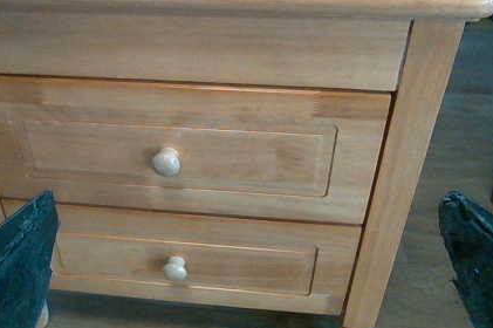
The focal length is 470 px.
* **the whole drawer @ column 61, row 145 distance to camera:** 18.1 in
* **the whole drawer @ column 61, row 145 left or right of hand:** Left
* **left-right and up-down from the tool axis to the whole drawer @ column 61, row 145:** Left 5.8 in; down 7.9 in
